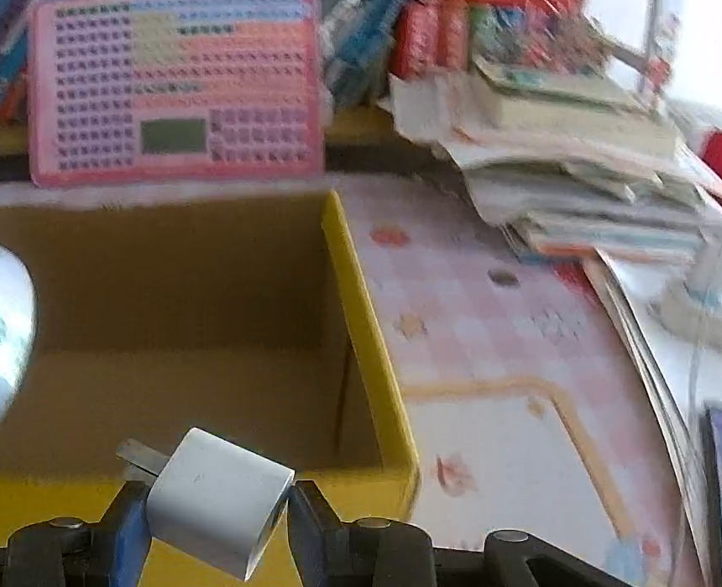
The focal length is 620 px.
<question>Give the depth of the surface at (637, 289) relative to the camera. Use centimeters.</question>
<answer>52.5</answer>
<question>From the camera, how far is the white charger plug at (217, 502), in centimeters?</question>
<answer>11.9</answer>
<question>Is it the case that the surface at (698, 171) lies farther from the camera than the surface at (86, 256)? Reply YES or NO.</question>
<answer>YES</answer>
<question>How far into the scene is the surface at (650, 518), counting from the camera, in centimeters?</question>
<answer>34.2</answer>
